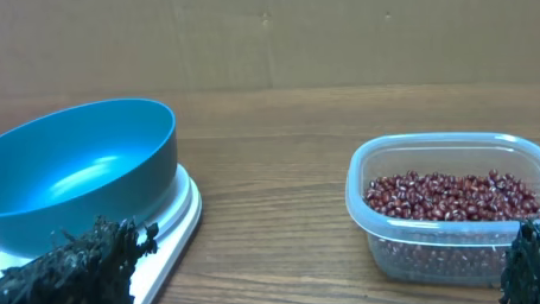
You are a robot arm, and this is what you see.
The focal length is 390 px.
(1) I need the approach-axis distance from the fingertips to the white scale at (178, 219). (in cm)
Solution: About 18.9 cm.
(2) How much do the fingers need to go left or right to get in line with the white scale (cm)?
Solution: Left by 13.0 cm.
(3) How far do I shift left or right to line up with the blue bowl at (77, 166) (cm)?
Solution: Left by 25.0 cm.
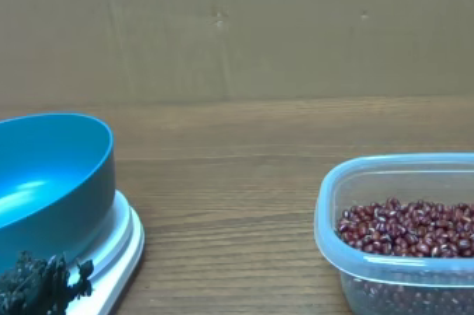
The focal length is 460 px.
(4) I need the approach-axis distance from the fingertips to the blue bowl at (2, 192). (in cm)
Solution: About 24.9 cm.
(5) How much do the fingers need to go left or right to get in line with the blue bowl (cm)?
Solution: Left by 24.7 cm.
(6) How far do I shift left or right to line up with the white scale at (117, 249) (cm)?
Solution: Left by 12.9 cm.
